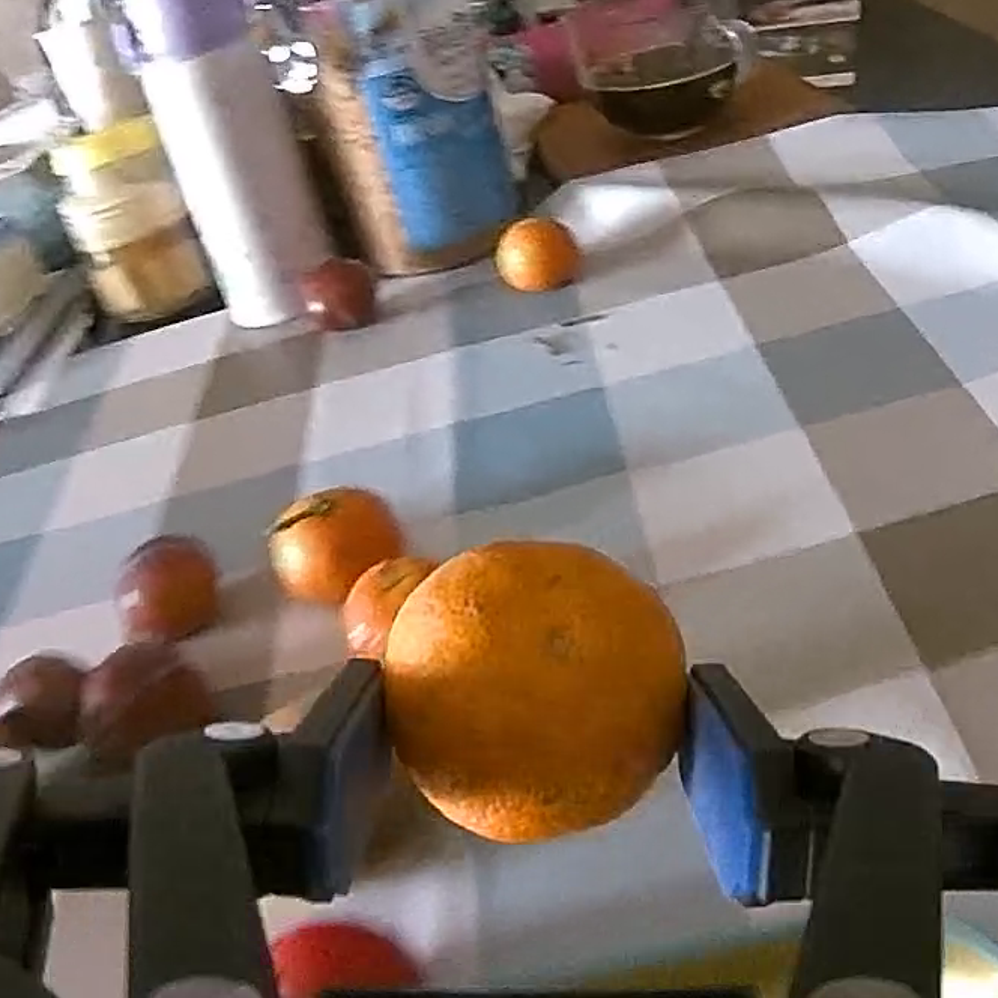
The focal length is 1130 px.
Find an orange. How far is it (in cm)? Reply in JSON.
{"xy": [537, 689], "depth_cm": 12.7}
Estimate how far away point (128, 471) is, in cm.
49.4
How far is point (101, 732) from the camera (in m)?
0.31
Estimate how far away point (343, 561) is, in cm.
35.8
